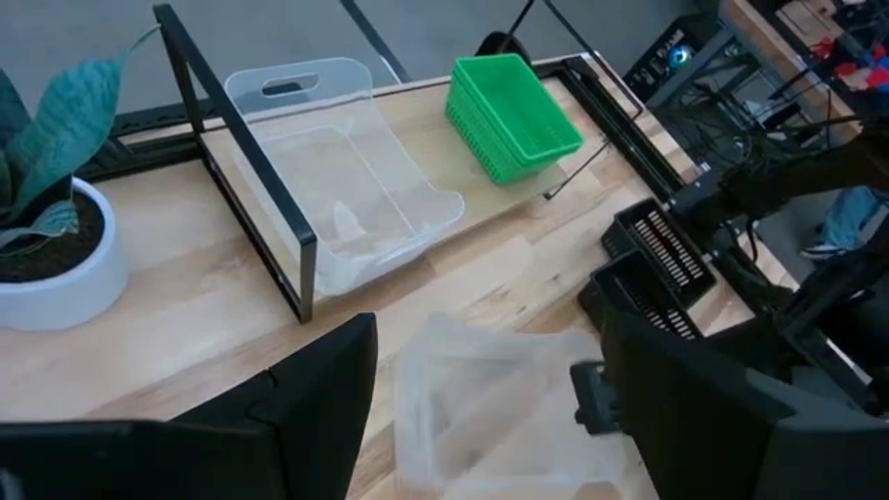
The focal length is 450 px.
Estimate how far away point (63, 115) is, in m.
0.241
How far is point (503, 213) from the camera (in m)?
0.545
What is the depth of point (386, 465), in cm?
39.2
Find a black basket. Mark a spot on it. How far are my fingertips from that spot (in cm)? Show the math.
Where the fingertips would meet: pixel (490, 333), depth ~ 11.0 cm
Black basket: pixel (643, 229), depth ~ 69.2 cm
Ahead = object depth - fingertip depth = 69.2 - 11.0 = 58.2 cm
Right of the fingertips ~ 29.1 cm
Down from the fingertips ~ -5.8 cm
Straight-line distance = sqrt(ahead**2 + right**2 + down**2) = sqrt(58.2**2 + 29.1**2 + (-5.8)**2) = 65.3 cm
